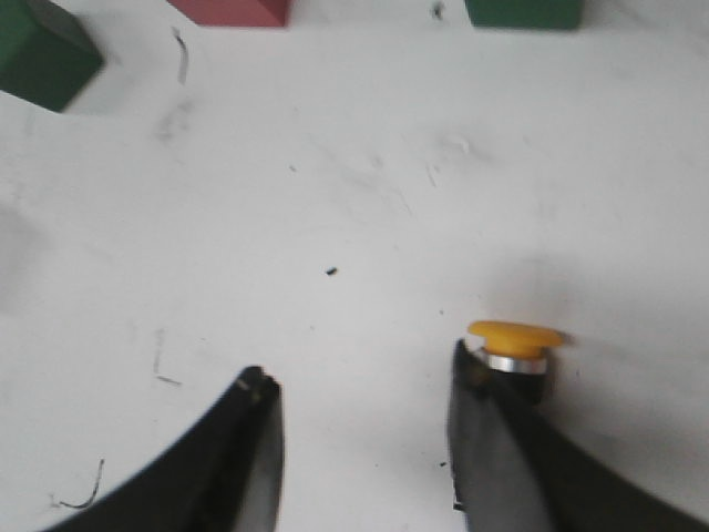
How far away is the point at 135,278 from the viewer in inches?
12.78

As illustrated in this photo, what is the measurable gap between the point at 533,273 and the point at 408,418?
0.090 m

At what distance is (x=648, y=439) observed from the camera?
0.229m

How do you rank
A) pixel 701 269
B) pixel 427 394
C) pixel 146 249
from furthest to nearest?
pixel 146 249 → pixel 427 394 → pixel 701 269

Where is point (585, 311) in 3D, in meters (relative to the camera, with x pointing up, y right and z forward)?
(-0.026, 0.103, 0.242)

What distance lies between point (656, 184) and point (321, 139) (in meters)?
0.161

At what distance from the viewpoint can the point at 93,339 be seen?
0.329 meters

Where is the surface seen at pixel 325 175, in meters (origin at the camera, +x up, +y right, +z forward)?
(0.041, -0.014, 0.291)

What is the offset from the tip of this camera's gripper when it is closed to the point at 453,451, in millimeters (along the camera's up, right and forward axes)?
(-7, 17, -8)

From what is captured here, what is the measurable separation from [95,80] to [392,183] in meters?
0.211

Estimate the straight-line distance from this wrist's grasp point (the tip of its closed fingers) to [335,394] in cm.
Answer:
16.4

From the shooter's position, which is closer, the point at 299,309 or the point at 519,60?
the point at 519,60

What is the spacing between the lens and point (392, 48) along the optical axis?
0.932 ft

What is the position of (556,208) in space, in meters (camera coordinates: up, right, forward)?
(0.020, 0.094, 0.250)

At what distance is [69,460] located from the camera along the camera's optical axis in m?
0.324

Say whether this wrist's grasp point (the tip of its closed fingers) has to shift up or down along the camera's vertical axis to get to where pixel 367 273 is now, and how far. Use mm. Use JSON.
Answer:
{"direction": "up", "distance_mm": 22}

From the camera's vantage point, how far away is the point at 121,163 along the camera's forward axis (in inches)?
13.28

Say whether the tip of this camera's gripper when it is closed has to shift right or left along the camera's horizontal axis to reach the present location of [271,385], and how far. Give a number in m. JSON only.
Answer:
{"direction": "left", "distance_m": 0.018}

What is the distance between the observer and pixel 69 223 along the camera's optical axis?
1.137ft

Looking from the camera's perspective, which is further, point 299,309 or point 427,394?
point 299,309

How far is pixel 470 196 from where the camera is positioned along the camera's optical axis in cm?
26.3

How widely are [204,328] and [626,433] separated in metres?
0.213

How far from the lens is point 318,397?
0.278 m

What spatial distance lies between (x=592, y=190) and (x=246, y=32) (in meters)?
0.207

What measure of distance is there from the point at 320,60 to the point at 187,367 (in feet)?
0.604

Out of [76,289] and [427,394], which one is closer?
[427,394]

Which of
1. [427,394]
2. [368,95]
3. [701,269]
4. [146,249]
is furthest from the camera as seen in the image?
[146,249]
